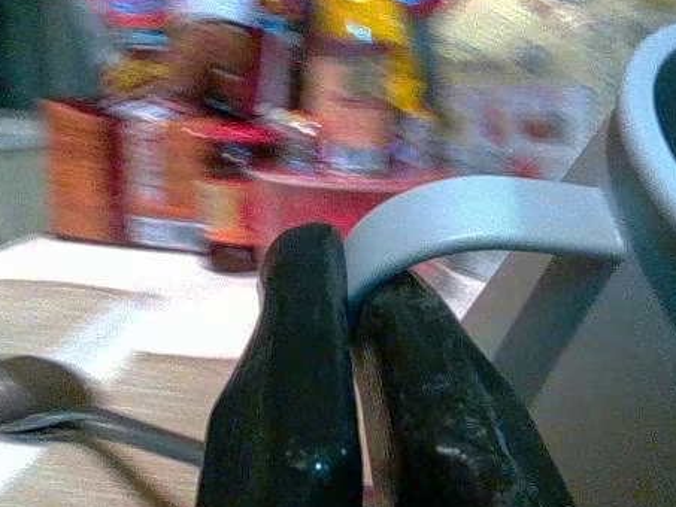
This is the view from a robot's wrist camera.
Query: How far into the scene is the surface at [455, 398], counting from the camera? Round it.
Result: Its depth is about 0.06 m.
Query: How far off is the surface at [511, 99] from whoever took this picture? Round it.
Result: The depth is 0.39 m.
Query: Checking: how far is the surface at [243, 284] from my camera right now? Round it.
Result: That's 0.42 m.
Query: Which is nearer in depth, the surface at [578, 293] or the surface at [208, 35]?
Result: The surface at [578, 293], it seems.
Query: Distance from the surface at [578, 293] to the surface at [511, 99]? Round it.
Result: Straight line: 0.32 m.
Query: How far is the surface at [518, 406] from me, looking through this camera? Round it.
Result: The surface at [518, 406] sits about 0.07 m away.
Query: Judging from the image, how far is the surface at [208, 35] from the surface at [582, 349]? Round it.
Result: The distance is about 0.42 m.
